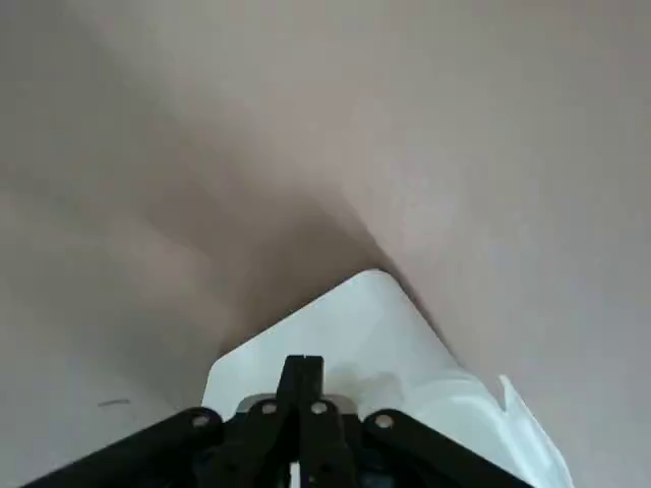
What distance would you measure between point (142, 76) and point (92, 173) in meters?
0.055

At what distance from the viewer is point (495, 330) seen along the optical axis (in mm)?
277

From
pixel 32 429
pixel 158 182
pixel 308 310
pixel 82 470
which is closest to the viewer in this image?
pixel 82 470

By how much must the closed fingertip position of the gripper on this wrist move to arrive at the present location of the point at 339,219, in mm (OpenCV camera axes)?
(15, -68, 69)

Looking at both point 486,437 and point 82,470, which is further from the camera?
point 486,437

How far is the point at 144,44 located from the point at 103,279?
125 mm

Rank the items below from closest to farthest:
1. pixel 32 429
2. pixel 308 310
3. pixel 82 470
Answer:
pixel 82 470, pixel 308 310, pixel 32 429

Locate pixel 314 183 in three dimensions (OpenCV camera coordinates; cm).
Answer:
(-0.7, -3.6, 21.5)

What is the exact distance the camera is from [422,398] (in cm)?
13.7

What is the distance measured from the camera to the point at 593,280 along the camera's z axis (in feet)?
0.888

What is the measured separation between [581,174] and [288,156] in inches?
6.91

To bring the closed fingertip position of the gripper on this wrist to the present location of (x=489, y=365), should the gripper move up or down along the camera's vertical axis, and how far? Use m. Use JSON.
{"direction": "down", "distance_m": 0.035}

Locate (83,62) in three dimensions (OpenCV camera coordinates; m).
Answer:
(-0.110, -0.085, 0.176)

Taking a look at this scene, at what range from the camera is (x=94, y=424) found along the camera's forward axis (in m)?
0.261

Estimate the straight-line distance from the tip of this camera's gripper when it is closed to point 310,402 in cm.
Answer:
4.2

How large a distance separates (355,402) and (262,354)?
8.2 centimetres

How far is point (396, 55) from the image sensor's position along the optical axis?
194 mm

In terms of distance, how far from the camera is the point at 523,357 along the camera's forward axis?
29.2cm

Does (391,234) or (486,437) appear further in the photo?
(391,234)

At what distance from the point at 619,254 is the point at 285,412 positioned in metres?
0.263

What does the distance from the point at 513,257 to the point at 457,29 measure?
140 mm

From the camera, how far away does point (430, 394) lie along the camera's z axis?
0.138 meters

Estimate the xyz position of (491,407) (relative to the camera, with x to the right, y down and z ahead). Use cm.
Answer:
(5.9, 5.7, 14.2)

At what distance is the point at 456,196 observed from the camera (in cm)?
22.9

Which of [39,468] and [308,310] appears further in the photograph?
[39,468]

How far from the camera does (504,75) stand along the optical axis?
20.5cm

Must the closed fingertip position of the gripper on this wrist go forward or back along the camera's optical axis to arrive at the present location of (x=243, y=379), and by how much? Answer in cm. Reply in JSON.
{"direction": "forward", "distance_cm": 5.5}
